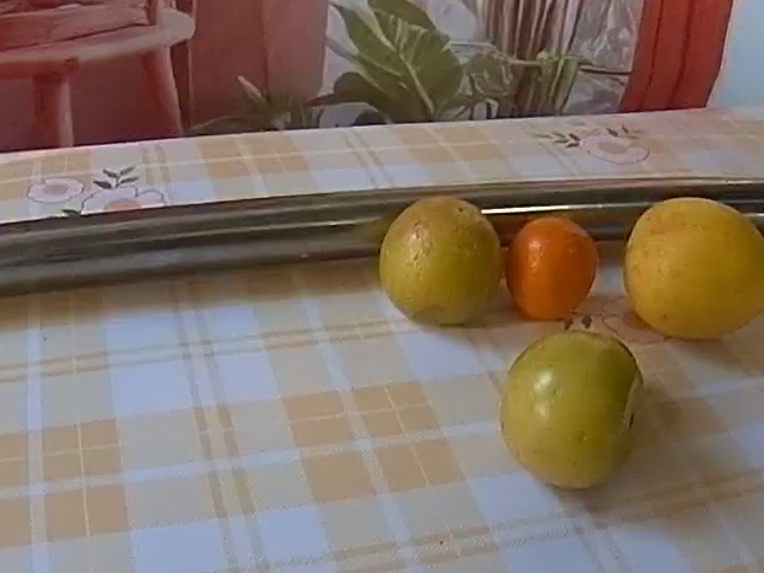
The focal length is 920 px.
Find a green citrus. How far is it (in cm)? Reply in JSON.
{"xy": [573, 406], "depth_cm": 29.2}
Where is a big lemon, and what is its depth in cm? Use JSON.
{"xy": [699, 268], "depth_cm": 34.6}
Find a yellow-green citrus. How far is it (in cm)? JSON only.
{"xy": [437, 260], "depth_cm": 36.0}
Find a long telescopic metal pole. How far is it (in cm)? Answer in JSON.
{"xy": [87, 263], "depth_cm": 38.3}
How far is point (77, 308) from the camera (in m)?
0.380
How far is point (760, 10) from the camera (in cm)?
101.9
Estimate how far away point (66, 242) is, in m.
0.378
